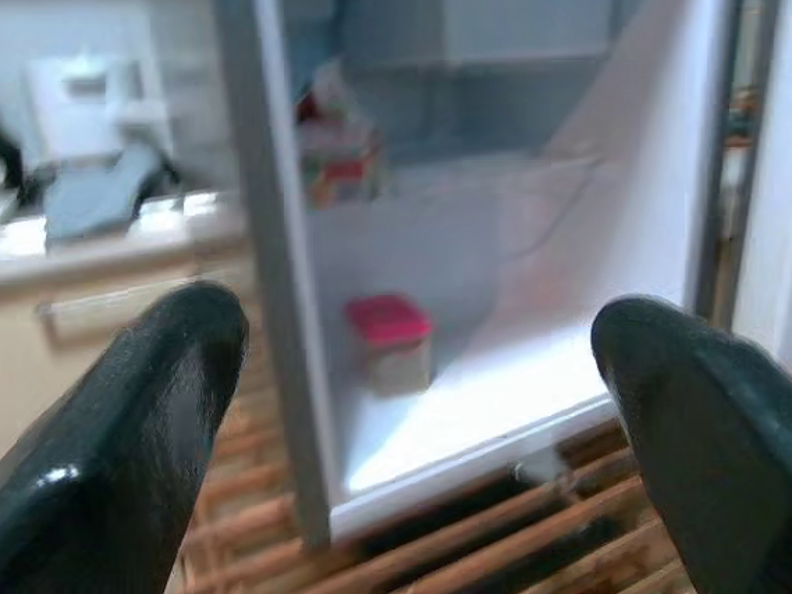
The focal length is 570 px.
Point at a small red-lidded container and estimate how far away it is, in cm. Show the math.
Location: (393, 330)
Edges: (380, 295), (414, 390)
Size in the image = √((414 − 380)² + (390 − 295)²) = 101 px
Actual size ≈ 9.4 cm
Distance from the camera = focal length × actual size / size in the image = 570 × 9.4 / 101 = 53.0 cm
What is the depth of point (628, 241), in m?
0.56
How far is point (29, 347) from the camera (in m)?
0.70
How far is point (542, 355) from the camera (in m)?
0.54
